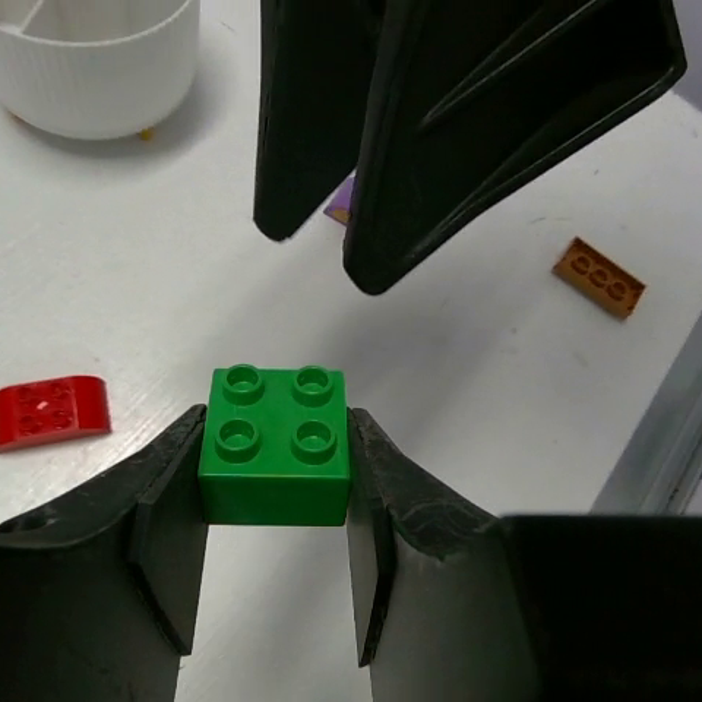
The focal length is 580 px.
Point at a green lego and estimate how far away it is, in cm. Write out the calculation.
Position in the image: (278, 446)
Endpoints: (273, 524), (276, 369)
Size in the image = sqrt((276 - 273)^2 + (524 - 369)^2) = 155 px
Real size: about 3.5 cm
Distance from the camera = focal length * real size / size in the image = 580 * 3.5 / 155 = 13.1 cm
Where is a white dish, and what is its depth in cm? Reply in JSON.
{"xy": [79, 60], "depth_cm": 31.7}
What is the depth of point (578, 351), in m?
0.406
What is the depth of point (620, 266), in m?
0.442
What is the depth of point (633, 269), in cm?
44.3
